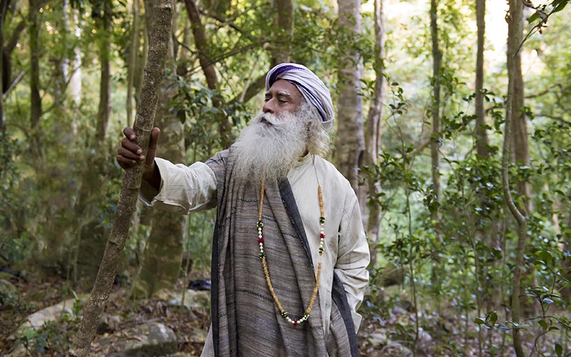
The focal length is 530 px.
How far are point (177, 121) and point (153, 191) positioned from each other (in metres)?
3.39

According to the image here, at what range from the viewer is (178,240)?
562 centimetres

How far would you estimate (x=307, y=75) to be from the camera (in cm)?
248

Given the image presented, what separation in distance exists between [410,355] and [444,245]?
103 cm

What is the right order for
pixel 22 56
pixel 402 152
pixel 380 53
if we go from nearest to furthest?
pixel 402 152, pixel 380 53, pixel 22 56

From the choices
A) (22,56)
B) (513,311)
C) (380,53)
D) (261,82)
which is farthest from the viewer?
(22,56)

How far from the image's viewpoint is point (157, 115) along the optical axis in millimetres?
5414

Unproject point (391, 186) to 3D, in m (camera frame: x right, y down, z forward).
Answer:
(0.85, 0.07, 4.27)

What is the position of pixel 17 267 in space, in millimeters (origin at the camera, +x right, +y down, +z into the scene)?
(-3378, 1120, 6723)

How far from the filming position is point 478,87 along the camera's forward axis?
17.2ft

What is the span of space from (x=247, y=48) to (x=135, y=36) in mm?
2317

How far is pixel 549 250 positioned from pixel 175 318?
3.56 m

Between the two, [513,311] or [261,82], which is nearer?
[513,311]

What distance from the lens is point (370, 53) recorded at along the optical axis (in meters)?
5.53

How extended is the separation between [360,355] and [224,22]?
452cm

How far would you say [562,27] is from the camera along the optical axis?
40.2 ft

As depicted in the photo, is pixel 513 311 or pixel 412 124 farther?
pixel 412 124

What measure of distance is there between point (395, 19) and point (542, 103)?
20.6ft

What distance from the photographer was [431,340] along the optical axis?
17.6 ft

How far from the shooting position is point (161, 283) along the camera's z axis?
224 inches

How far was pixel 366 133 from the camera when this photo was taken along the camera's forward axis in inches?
303

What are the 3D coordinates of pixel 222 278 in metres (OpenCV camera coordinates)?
(-0.26, 0.41, 2.17)

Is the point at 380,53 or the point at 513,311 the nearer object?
the point at 513,311
